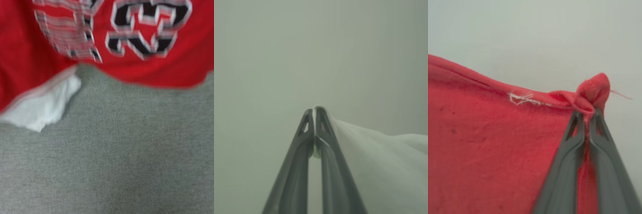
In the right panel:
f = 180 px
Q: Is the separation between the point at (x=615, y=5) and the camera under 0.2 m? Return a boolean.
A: False
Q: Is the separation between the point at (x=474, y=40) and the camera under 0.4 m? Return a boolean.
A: False
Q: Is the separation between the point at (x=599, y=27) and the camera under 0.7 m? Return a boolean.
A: True
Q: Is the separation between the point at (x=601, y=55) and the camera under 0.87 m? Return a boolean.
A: True
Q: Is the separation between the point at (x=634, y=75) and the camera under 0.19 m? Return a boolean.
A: False
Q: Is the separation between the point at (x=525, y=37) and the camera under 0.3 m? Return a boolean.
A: False
